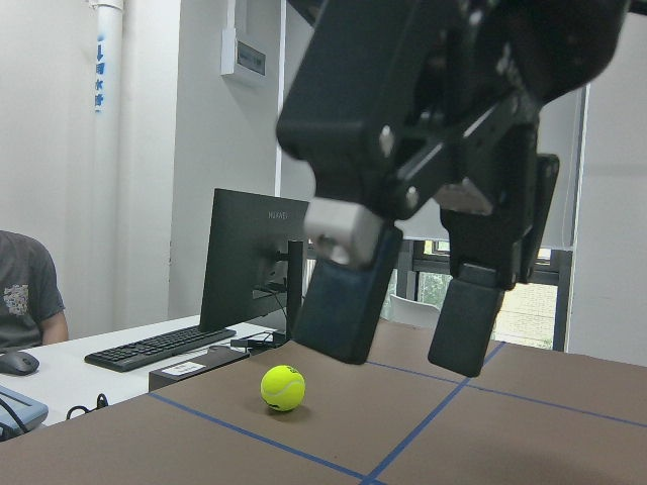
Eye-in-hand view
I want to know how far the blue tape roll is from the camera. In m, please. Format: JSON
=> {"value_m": null}
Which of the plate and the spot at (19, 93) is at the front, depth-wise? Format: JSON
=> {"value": null}
Could you work out the distance between the spot at (112, 391) and the spot at (617, 289) (m)? Format: JSON
=> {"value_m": 2.07}
Distance of the spot at (578, 263) from the lens (m)? Format: JSON
=> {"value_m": 2.16}
